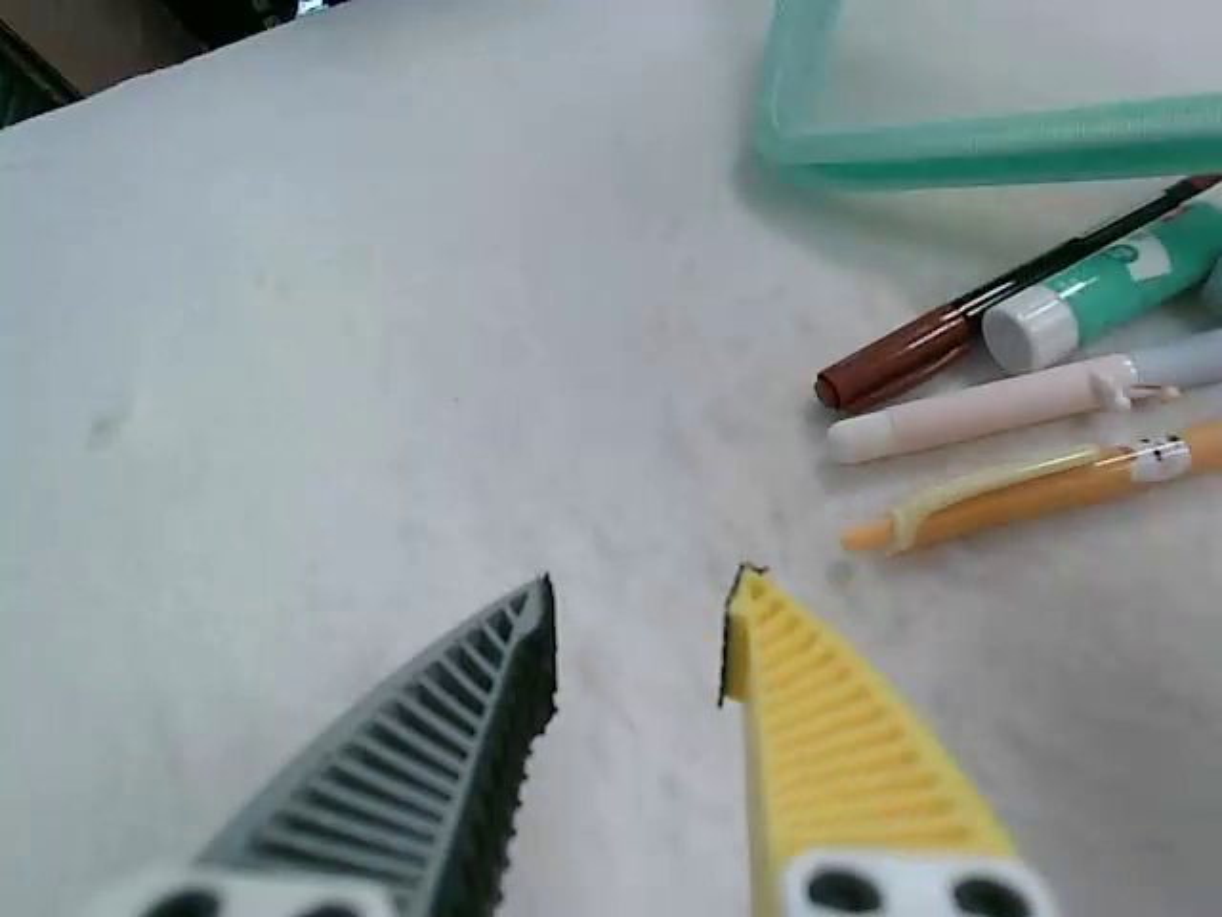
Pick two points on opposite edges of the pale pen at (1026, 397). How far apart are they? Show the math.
Physical size ≈ 1.2 cm
Endpoints: (1022, 375), (1033, 425)
Size in pixels = √((1033 - 1022)² + (425 - 375)²) = 51 px
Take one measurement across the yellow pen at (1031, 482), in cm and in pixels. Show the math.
Physical size ≈ 1.2 cm
Endpoints: (1027, 464), (1040, 516)
Size in pixels = √((1040 - 1027)² + (516 - 464)²) = 54 px
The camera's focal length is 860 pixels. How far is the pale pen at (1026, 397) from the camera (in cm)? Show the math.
Depth = focal length · physical size / size in pixels = 860 · 1.2 / 51 = 20.2 cm
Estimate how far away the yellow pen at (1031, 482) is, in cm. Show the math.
Depth = focal length · physical size / size in pixels = 860 · 1.2 / 54 = 19.1 cm
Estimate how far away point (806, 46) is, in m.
0.315
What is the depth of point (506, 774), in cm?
10.2
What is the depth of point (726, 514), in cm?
21.5
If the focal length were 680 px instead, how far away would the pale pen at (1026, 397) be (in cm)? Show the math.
Depth = focal length · physical size / size in pixels = 680 · 1.2 / 51 = 16.0 cm
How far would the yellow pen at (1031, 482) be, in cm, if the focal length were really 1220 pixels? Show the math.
Depth = focal length · physical size / size in pixels = 1220 · 1.2 / 54 = 27.1 cm
